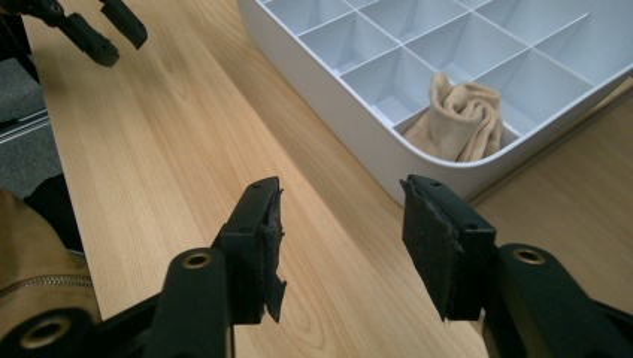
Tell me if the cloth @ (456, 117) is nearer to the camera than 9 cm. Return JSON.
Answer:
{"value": false}
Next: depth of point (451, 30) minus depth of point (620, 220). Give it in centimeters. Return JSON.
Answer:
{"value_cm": 5.1}
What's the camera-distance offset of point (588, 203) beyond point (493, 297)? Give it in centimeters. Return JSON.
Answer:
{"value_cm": 17.5}
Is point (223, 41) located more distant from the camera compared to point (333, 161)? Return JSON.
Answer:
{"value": true}
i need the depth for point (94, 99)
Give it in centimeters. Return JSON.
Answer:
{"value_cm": 33.4}
